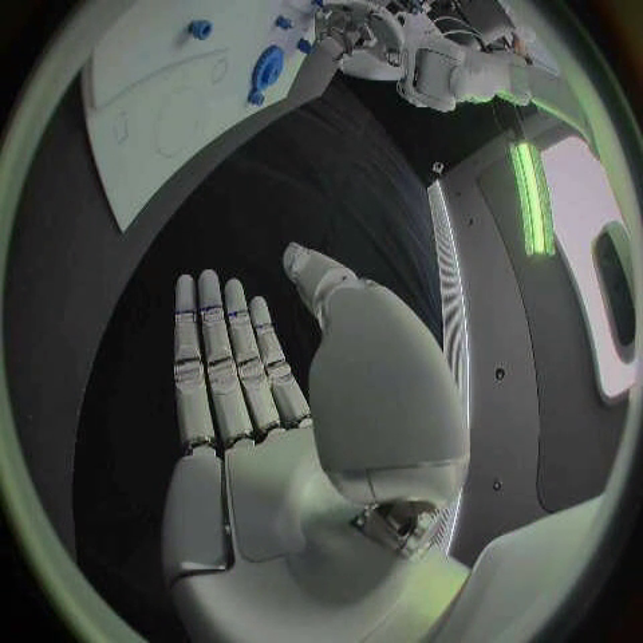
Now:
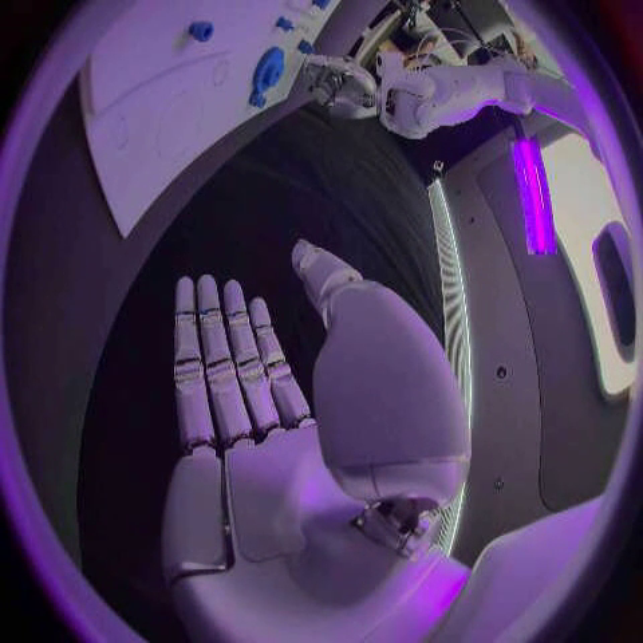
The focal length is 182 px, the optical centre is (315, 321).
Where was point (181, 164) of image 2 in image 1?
[179, 161]
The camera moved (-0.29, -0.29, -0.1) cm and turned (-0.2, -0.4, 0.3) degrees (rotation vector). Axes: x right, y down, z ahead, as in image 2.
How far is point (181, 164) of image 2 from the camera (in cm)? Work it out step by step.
Match in image 1: (179, 161)
Lens distortion: too large to triangulate
Depth by eye ≈ 14.3 cm
